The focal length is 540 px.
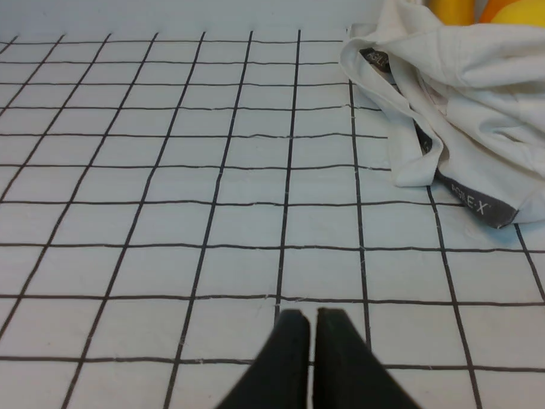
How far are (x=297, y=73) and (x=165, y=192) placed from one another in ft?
0.603

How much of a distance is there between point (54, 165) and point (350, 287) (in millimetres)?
226

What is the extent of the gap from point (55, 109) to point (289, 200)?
218 mm

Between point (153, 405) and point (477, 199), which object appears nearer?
point (153, 405)

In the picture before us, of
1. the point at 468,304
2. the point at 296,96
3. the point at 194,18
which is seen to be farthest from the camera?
the point at 194,18

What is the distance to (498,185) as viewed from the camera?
310 millimetres

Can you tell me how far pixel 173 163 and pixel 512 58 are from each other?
228mm

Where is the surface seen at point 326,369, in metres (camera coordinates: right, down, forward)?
(0.009, 0.028, 0.091)

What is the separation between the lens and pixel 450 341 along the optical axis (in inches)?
10.36

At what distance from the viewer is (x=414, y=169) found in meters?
0.345

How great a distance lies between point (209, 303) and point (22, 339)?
0.303 ft

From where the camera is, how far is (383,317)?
10.84 inches

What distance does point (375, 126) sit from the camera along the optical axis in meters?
0.407

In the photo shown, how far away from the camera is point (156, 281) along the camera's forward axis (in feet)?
0.987

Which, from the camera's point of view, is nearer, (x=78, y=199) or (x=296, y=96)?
(x=78, y=199)

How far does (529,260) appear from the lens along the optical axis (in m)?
0.300

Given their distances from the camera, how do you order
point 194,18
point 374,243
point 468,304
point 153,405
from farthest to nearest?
1. point 194,18
2. point 374,243
3. point 468,304
4. point 153,405

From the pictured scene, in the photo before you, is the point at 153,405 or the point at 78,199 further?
the point at 78,199

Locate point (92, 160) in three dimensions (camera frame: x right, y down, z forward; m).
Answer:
(-0.126, -0.031, 0.388)

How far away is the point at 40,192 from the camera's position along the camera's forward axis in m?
0.362

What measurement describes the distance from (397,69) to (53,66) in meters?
0.303

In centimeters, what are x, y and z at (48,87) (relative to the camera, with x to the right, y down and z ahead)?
(-18.8, -9.8, 46.9)

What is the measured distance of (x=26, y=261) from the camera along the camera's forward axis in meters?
0.315
